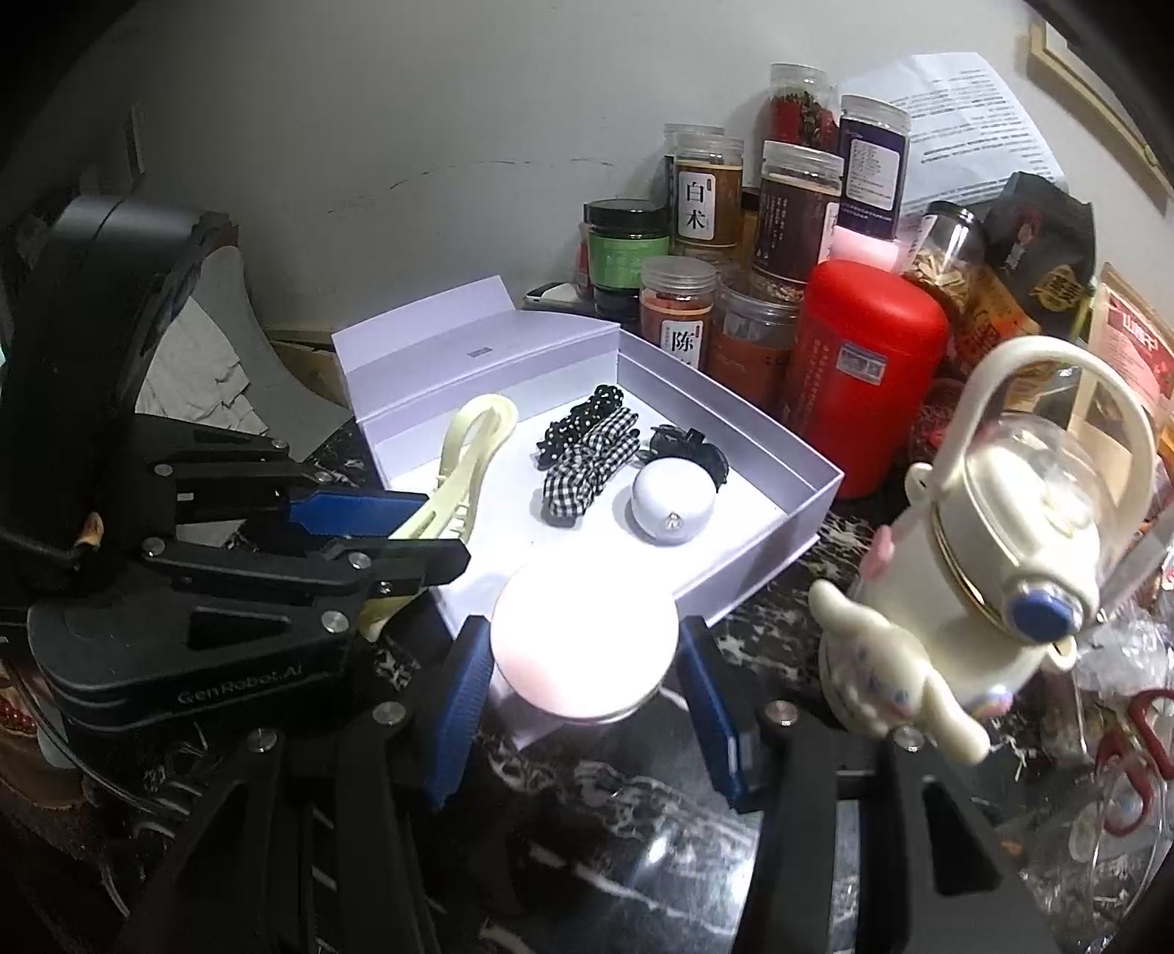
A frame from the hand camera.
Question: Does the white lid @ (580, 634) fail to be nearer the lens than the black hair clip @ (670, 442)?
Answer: no

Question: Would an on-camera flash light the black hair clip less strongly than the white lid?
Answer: yes

